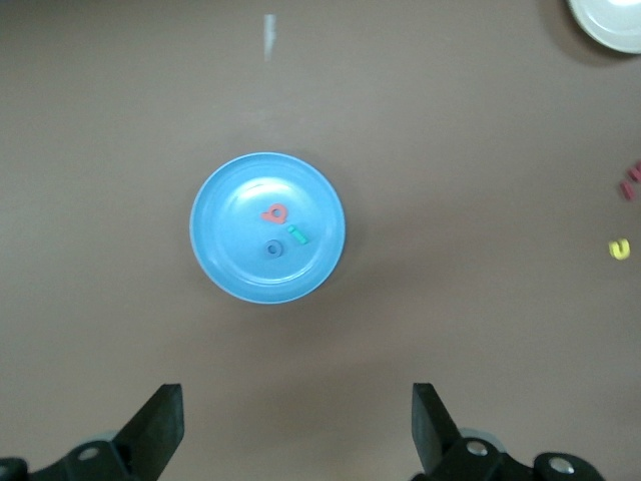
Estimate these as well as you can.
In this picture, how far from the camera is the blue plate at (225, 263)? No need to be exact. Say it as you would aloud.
fifty-two centimetres
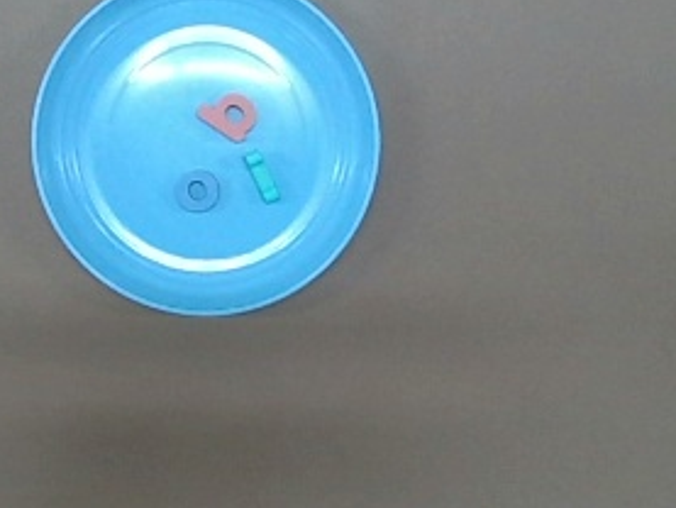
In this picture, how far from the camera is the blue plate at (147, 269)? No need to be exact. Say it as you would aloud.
fifty-five centimetres
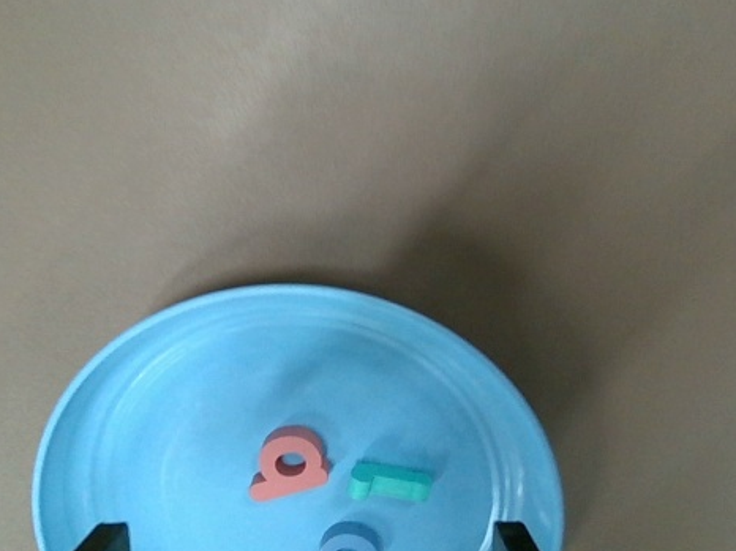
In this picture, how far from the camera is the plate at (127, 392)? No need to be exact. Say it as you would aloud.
twenty-two centimetres
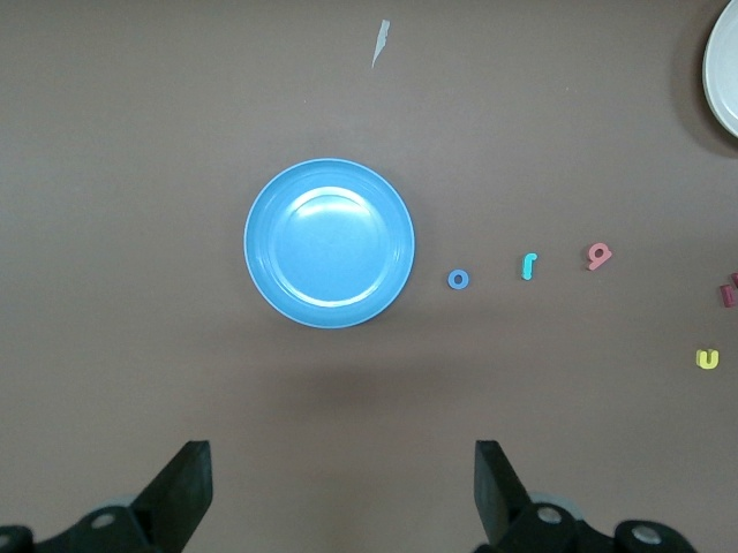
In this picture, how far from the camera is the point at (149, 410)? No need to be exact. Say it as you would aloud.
fifty-seven centimetres
